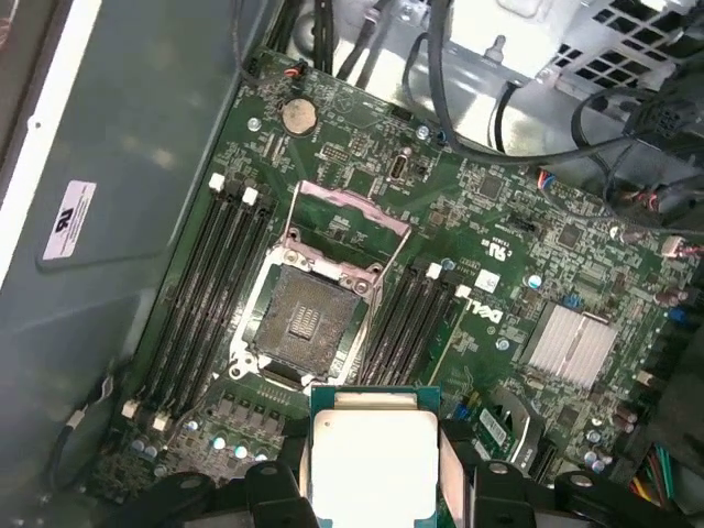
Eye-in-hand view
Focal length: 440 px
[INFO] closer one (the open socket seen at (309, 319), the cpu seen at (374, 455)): cpu
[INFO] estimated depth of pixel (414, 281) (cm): 27.0
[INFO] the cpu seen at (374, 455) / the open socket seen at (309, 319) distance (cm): 13.8
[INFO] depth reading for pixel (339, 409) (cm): 14.5
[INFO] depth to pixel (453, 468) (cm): 12.2
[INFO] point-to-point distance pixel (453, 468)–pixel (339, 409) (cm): 4.1
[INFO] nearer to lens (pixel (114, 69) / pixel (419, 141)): pixel (114, 69)
